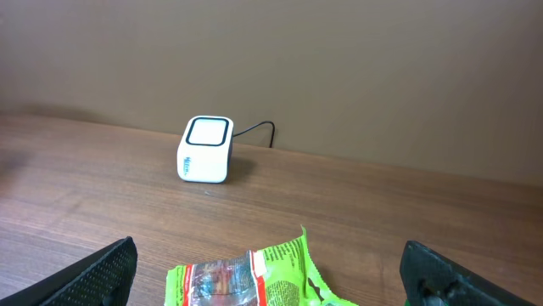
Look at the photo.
Query: How wide must the gripper open to fit around the white rounded-square barcode scanner?
Result: 9.3 cm
Query: How far into the scene is the white rounded-square barcode scanner, counting from the camera?
Result: 48.2 cm
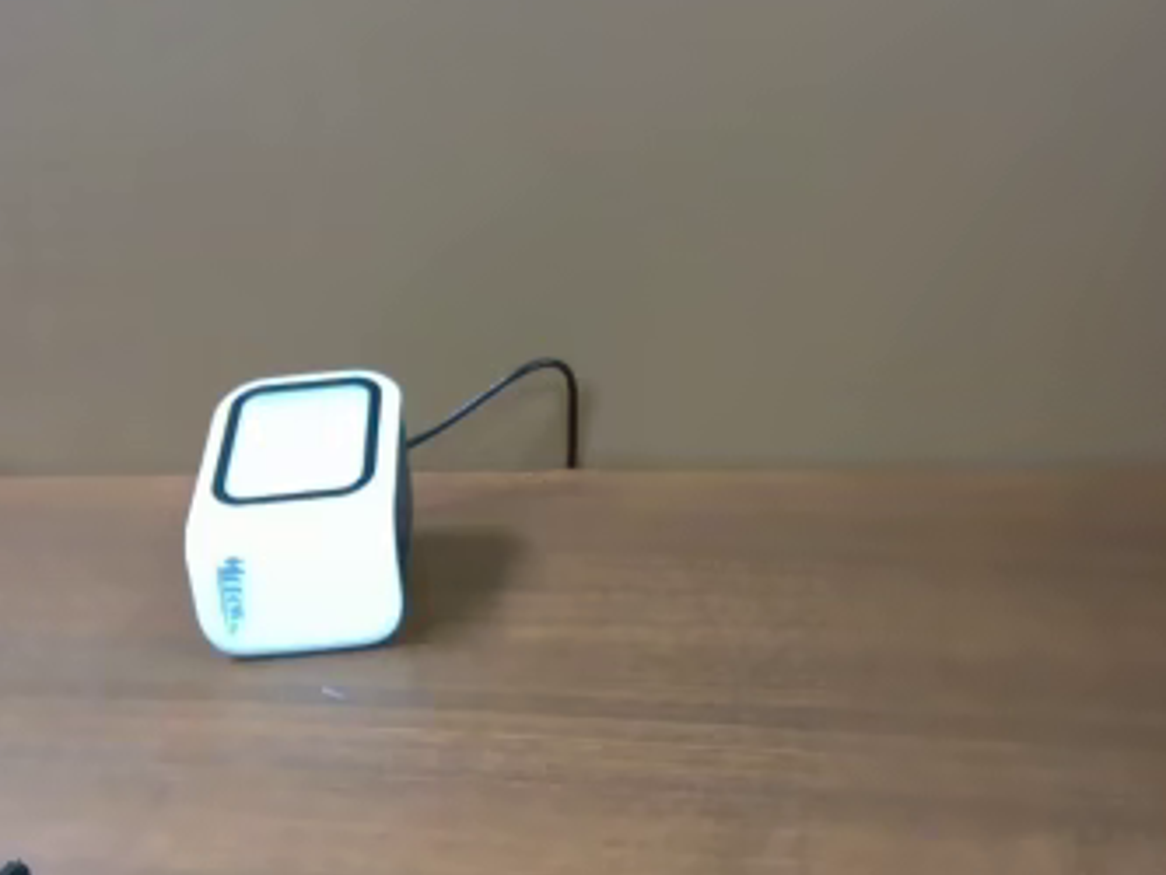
Query: How far into the scene is the white rounded-square barcode scanner, counting from the camera?
Result: 47.6 cm
